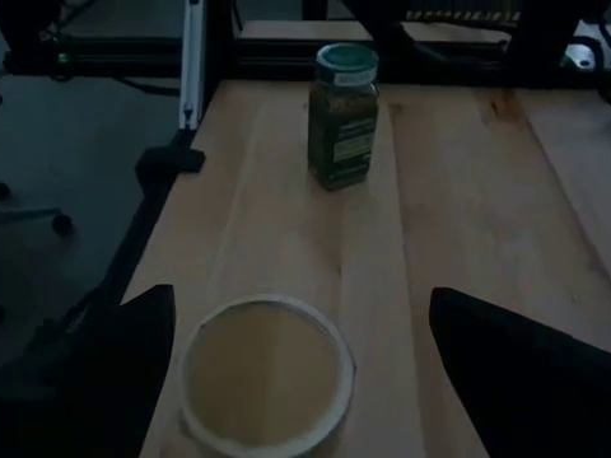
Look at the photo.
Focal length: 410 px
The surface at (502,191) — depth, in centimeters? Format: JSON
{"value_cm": 36.1}

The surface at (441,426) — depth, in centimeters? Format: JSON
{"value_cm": 22.9}

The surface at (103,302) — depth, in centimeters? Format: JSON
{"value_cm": 27.6}

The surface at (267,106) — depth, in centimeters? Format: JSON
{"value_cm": 45.4}

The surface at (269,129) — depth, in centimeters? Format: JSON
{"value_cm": 42.3}

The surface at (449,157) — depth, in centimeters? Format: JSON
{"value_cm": 39.4}

